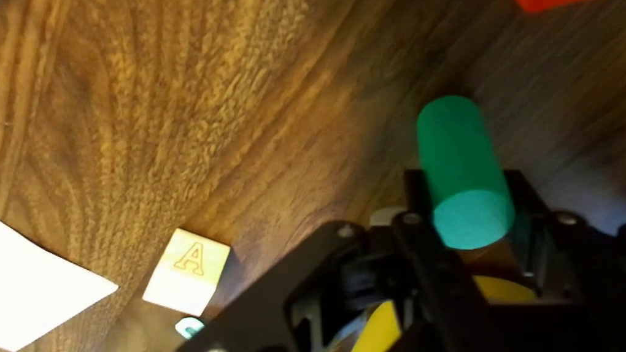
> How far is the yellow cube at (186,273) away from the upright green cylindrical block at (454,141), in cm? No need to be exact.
Roughly 16 centimetres.
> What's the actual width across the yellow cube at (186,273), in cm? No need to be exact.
Roughly 3 centimetres.
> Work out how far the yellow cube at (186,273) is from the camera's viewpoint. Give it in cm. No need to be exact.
Roughly 23 centimetres.
